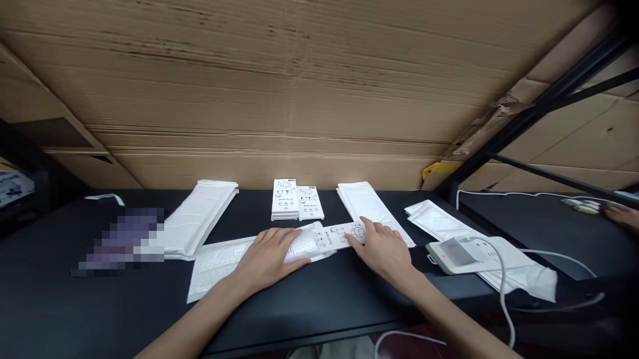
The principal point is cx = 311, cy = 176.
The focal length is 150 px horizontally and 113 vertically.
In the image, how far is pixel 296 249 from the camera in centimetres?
30.8

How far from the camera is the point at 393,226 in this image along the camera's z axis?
389 mm

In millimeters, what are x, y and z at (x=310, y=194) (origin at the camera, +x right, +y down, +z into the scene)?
(-2, 74, 479)

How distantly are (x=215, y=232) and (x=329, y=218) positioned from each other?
317mm

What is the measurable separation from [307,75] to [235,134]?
23.2cm

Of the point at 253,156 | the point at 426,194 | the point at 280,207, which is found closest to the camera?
the point at 280,207

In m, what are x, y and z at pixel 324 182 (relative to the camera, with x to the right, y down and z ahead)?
(0.045, 0.030, 0.523)

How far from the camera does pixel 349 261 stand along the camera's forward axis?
1.055 ft

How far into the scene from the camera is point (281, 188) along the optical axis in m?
0.448

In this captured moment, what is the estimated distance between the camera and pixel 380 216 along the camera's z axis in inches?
16.17

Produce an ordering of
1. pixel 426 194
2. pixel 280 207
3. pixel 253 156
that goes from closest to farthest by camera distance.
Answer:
pixel 280 207 < pixel 253 156 < pixel 426 194

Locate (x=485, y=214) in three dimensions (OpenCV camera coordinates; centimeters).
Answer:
(61.4, 18.0, 53.9)

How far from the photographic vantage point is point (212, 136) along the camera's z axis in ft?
1.207

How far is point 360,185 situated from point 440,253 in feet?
0.917

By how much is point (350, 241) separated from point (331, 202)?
8.77 inches

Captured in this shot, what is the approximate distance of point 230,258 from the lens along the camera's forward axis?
296 mm

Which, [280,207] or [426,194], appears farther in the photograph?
[426,194]

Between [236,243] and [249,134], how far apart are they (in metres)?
0.327

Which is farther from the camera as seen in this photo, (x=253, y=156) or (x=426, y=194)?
(x=426, y=194)

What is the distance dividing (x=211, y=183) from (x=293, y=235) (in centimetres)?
31.0

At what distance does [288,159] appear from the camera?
0.444 metres

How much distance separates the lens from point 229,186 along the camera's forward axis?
439 millimetres
